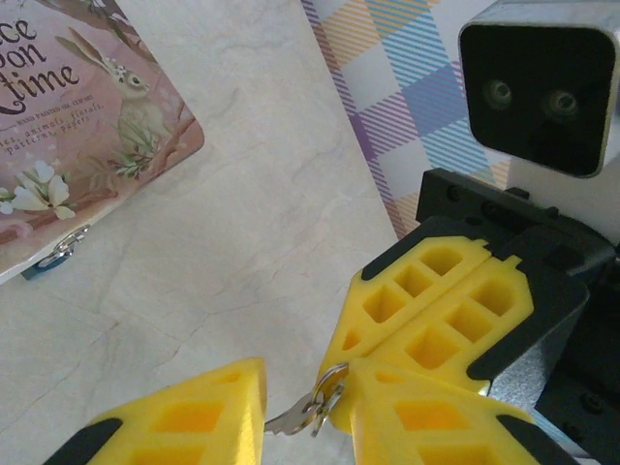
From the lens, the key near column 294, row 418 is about 96 millimetres away.
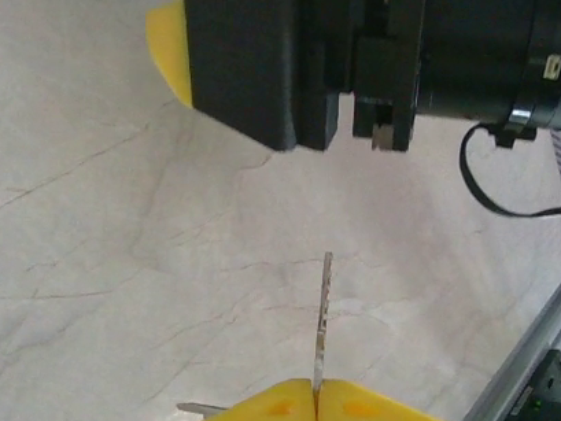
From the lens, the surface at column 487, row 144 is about 490 millimetres away.
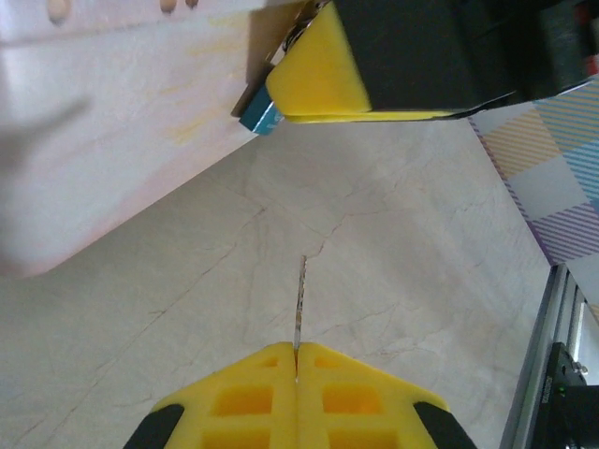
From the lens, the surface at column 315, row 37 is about 119 millimetres away.
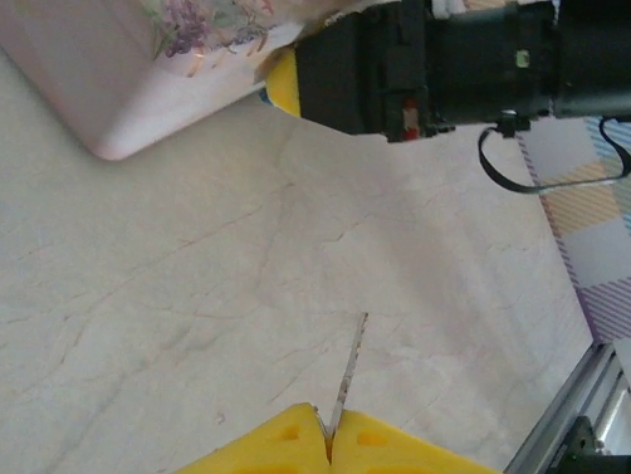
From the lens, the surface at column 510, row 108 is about 237 millimetres away.
